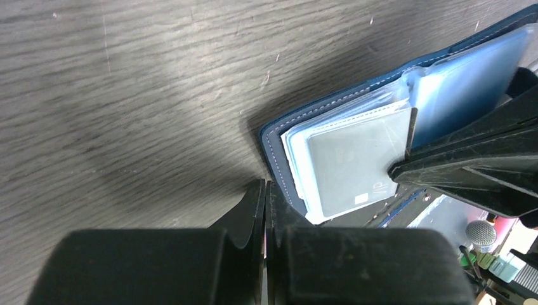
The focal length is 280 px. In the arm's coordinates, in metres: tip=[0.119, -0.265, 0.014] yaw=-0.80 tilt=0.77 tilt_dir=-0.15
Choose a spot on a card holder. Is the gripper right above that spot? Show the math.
Card holder: pixel (458, 108)
Going straight down, the gripper lands at: (259, 184)
Error right in the image: about 0.099 m
Error up in the image: about 0.039 m
Image right, in the arm's axes = (cos(yaw), sin(yaw)) = (cos(-0.80), sin(-0.80)) = (0.697, -0.717)
Image up, in the arm's axes = (-sin(yaw), cos(yaw)) = (0.717, 0.697)
Move = error right * image right + error up * image up = 0.099 * (0.697, -0.717) + 0.039 * (0.717, 0.697) = (0.097, -0.044) m
New position = tip + move = (0.119, -0.265) + (0.097, -0.044) = (0.216, -0.309) m
Distance to move = sqrt(0.097^2 + (-0.044)^2) = 0.107 m
Lined up (within 0.02 m)? 0.107 >= 0.02, so no
